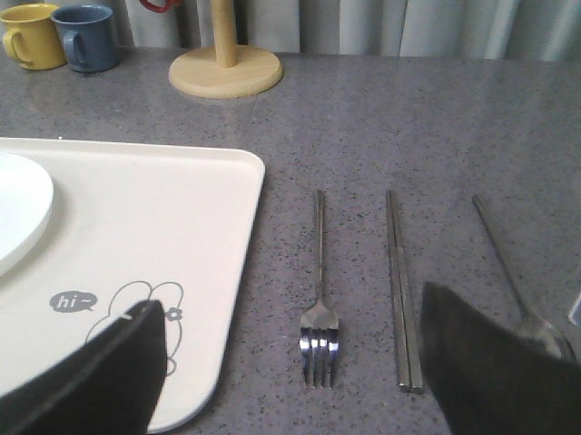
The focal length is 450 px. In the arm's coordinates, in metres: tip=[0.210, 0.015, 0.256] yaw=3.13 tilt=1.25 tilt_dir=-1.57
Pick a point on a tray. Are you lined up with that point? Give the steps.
Tray: at (150, 222)
Going straight down, the gripper lands: below the image
Gap right in the image ≈ -0.123 m
Gap up in the image ≈ 0.210 m
Image right, in the arm's axes = (cos(yaw), sin(yaw)) = (cos(3.13), sin(3.13)) = (-1.000, 0.012)
Image up, in the arm's axes = (-sin(yaw), cos(yaw)) = (-0.012, -1.000)
Move = gap right × image right + gap up × image up = -0.123 × (-1.000, 0.012) + 0.210 × (-0.012, -1.000) = (0.120, -0.211) m
New position = tip + move = (0.210, 0.015) + (0.120, -0.211) = (0.330, -0.196) m
Distance to move = √(0.120² + (-0.211)²) = 0.243 m
Lined up (within 0.02 m)? 0.243 ≥ 0.02, so no
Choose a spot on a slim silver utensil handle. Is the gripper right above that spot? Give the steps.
Slim silver utensil handle: at (525, 307)
Going straight down, the gripper lands: below the image
Gap right in the image ≈ 0.150 m
Gap up in the image ≈ 0.124 m
Image right, in the arm's axes = (cos(yaw), sin(yaw)) = (cos(3.13), sin(3.13)) = (-1.000, 0.012)
Image up, in the arm's axes = (-sin(yaw), cos(yaw)) = (-0.012, -1.000)
Move = gap right × image right + gap up × image up = 0.150 × (-1.000, 0.012) + 0.124 × (-0.012, -1.000) = (-0.151, -0.122) m
New position = tip + move = (0.210, 0.015) + (-0.151, -0.122) = (0.059, -0.107) m
Distance to move = √((-0.151)² + (-0.122)²) = 0.194 m
Lined up (within 0.02 m)? 0.194 ≥ 0.02, so no
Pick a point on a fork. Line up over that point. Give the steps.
Fork: at (320, 321)
Going straight down, the gripper lands: below the image
Gap right in the image ≈ 0.011 m
Gap up in the image ≈ 0.112 m
Image right, in the arm's axes = (cos(yaw), sin(yaw)) = (cos(3.13), sin(3.13)) = (-1.000, 0.012)
Image up, in the arm's axes = (-sin(yaw), cos(yaw)) = (-0.012, -1.000)
Move = gap right × image right + gap up × image up = 0.011 × (-1.000, 0.012) + 0.112 × (-0.012, -1.000) = (-0.012, -0.112) m
New position = tip + move = (0.210, 0.015) + (-0.012, -0.112) = (0.198, -0.097) m
Distance to move = √((-0.012)² + (-0.112)²) = 0.113 m
Lined up before the move (within 0.02 m)? 0.113 ≥ 0.02, so no
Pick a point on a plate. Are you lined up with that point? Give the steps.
Plate: at (24, 181)
Going straight down, the gripper lands: below the image
Gap right in the image ≈ -0.245 m
Gap up in the image ≈ 0.259 m
Image right, in the arm's axes = (cos(yaw), sin(yaw)) = (cos(3.13), sin(3.13)) = (-1.000, 0.012)
Image up, in the arm's axes = (-sin(yaw), cos(yaw)) = (-0.012, -1.000)
Move = gap right × image right + gap up × image up = -0.245 × (-1.000, 0.012) + 0.259 × (-0.012, -1.000) = (0.242, -0.262) m
New position = tip + move = (0.210, 0.015) + (0.242, -0.262) = (0.452, -0.247) m
Distance to move = √(0.242² + (-0.262)²) = 0.357 m
Lined up (within 0.02 m)? 0.357 ≥ 0.02, so no
